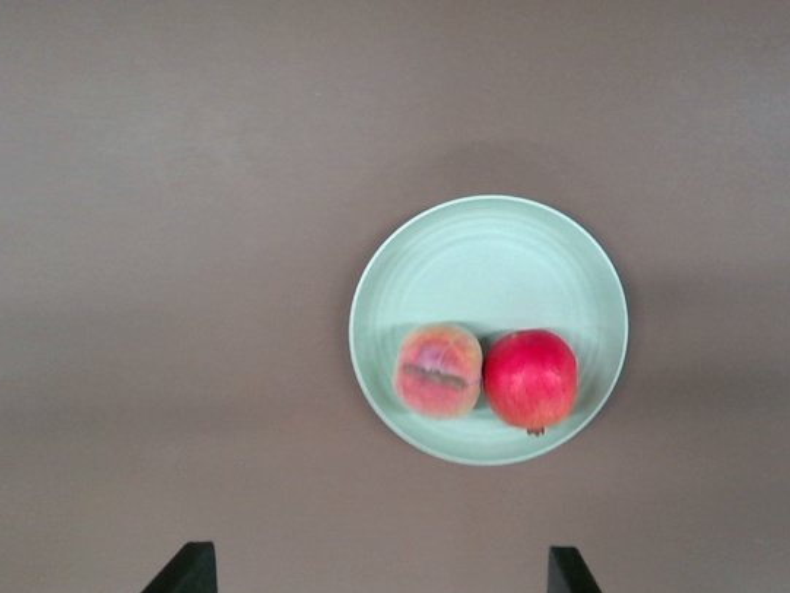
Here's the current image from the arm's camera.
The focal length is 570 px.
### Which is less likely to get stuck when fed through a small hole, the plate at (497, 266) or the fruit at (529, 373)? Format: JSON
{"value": "the fruit"}

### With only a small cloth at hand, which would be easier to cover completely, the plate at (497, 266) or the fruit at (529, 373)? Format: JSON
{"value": "the fruit"}

